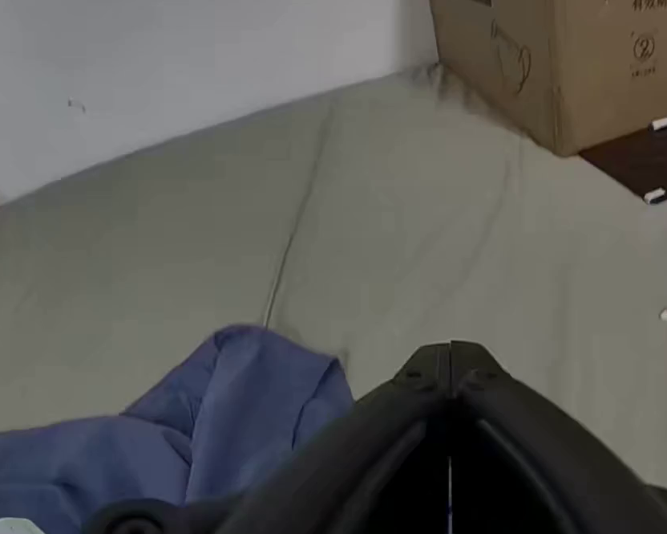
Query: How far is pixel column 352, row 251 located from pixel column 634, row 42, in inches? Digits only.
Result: 18.7
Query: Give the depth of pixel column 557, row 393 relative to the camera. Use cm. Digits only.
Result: 32.4
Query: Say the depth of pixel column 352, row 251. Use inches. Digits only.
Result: 21.3
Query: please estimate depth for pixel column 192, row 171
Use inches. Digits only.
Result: 34.3
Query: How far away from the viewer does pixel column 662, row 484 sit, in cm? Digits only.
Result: 23.7
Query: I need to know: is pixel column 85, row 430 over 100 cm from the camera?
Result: no
